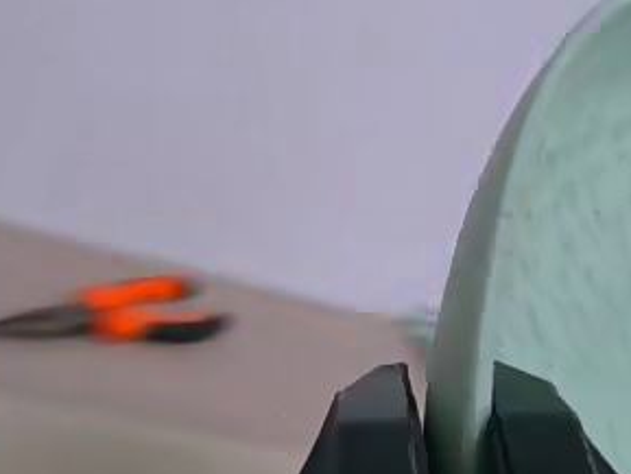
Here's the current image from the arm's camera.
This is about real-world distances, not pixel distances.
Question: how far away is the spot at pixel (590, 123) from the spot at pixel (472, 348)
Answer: about 7.8 cm

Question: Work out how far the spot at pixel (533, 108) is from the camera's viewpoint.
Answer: about 10.5 cm

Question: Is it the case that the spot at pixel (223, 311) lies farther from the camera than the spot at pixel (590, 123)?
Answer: yes

